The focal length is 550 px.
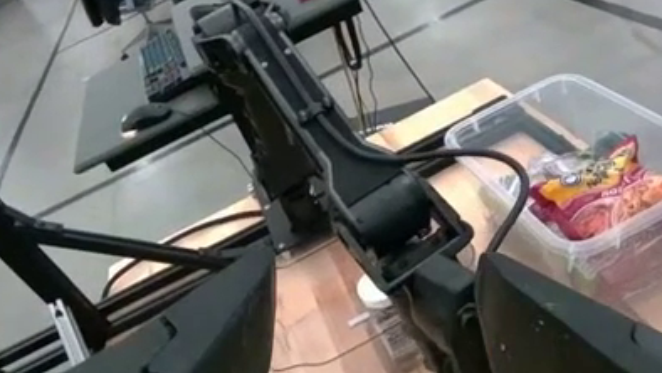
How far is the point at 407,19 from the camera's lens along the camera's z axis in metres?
3.44

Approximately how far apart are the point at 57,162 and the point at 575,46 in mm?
3095

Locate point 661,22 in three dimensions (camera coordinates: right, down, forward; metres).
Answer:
(1.528, -0.758, 2.503)

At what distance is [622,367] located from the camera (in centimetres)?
6.3

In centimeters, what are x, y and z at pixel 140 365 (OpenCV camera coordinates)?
(-2.2, 2.0, 6.2)

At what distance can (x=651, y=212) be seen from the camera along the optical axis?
0.48 metres

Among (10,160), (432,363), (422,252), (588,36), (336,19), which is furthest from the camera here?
(10,160)

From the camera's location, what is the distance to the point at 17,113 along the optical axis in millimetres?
4278

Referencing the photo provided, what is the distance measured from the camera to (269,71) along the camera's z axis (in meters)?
0.46

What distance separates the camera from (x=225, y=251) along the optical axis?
0.84 m

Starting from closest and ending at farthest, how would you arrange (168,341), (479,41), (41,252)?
(168,341) → (41,252) → (479,41)

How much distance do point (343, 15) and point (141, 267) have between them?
0.70m

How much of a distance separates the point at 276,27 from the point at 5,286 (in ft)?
9.21

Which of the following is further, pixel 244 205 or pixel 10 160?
pixel 10 160

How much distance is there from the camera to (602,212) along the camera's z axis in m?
0.52

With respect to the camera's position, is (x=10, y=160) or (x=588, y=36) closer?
(x=588, y=36)

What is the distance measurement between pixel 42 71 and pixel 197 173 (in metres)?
2.98

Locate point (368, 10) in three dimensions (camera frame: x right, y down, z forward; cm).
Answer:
(26.1, -120.6, 373.7)

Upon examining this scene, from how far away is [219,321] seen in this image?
73 mm

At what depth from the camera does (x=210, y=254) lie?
32.40 inches

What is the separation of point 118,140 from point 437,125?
0.72m

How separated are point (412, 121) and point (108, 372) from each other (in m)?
0.96

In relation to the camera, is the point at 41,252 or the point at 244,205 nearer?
the point at 41,252
